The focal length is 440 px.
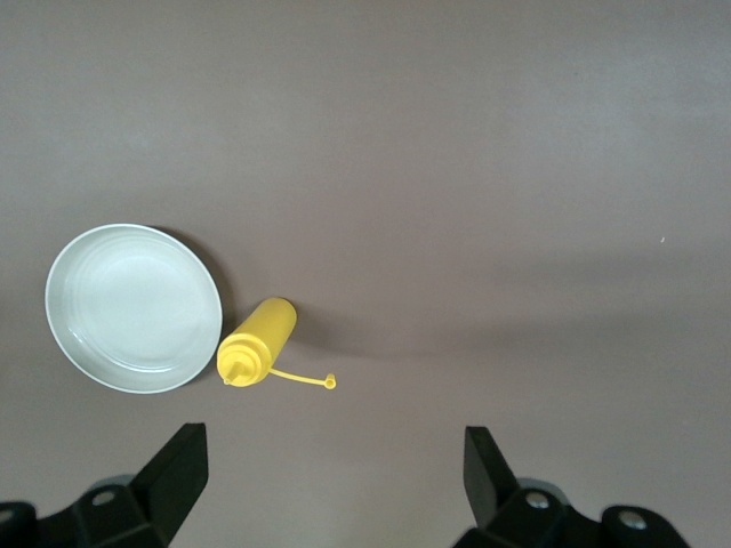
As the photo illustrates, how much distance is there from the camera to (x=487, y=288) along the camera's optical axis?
0.51 metres

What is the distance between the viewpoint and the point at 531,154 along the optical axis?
47.7 cm

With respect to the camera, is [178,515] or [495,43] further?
[495,43]

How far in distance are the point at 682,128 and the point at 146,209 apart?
0.59 meters

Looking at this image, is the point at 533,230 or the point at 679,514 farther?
the point at 679,514

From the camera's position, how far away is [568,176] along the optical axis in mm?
481

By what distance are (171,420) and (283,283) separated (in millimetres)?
229

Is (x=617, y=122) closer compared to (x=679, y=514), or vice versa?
(x=617, y=122)

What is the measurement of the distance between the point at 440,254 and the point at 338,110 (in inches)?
7.52

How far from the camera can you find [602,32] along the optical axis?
0.45 metres

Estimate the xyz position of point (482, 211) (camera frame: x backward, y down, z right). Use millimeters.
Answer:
(-489, -71, 126)

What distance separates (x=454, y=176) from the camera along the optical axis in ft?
1.58

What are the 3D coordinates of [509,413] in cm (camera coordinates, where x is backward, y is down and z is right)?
(-53.9, 16.9, 17.3)

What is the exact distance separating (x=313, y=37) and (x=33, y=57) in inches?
11.63

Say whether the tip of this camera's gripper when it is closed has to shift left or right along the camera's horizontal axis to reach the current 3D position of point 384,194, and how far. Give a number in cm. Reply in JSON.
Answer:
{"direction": "right", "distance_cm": 2.8}

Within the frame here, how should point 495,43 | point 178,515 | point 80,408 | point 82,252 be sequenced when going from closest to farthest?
1. point 178,515
2. point 495,43
3. point 82,252
4. point 80,408

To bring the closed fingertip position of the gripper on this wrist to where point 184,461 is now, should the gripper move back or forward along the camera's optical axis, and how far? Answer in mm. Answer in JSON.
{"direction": "back", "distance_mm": 32}

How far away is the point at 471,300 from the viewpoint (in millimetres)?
509

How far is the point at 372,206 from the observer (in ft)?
1.60

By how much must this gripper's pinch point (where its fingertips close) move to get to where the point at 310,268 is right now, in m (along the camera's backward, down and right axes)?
(-0.340, -0.068, -0.055)

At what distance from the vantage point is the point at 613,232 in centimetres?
49.3

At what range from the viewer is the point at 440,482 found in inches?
22.04

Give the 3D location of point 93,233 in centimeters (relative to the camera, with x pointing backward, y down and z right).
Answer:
(-47.2, -4.6, -29.7)

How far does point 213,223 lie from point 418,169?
0.24 m

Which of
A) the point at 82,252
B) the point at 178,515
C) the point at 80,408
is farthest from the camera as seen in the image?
the point at 80,408

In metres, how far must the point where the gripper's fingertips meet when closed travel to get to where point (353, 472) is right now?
0.44

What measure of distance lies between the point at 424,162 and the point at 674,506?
544 mm
